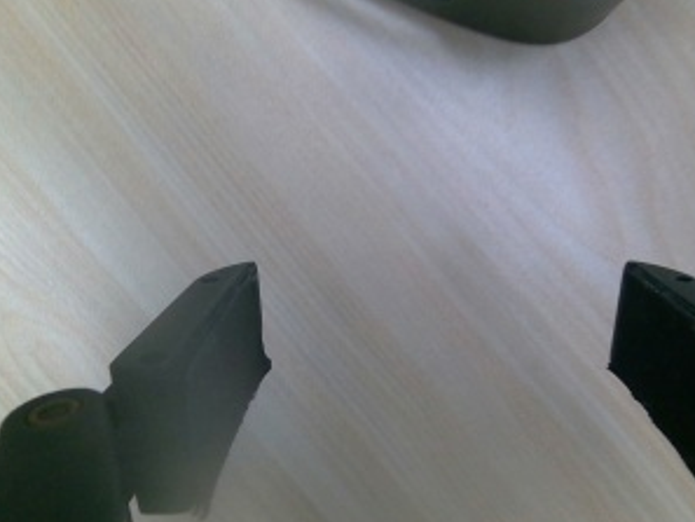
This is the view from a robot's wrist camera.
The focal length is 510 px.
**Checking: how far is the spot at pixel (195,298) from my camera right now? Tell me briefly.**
From the viewpoint of this photo, the spot at pixel (195,298) is 8.6 cm away.

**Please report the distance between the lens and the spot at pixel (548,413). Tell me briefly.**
The spot at pixel (548,413) has a depth from the camera of 16.6 cm.

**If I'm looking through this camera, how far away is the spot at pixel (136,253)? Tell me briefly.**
The spot at pixel (136,253) is at a depth of 16.7 cm.

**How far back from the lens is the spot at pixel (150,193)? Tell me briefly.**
The estimated depth of the spot at pixel (150,193) from the camera is 16.4 cm.

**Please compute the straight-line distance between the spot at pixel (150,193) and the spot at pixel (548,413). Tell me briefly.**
distance from the spot at pixel (150,193) to the spot at pixel (548,413) is roughly 14.8 cm

